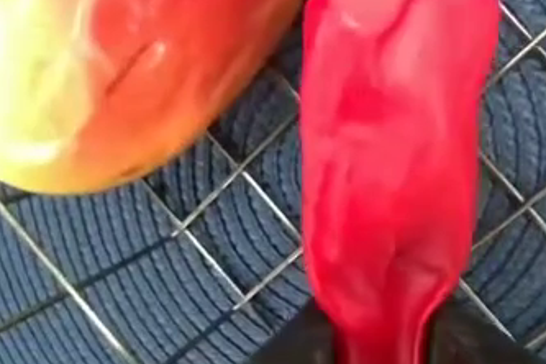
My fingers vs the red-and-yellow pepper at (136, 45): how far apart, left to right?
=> 44 mm to the left
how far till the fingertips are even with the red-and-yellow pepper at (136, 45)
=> 6 mm
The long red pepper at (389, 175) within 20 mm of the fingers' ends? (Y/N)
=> N
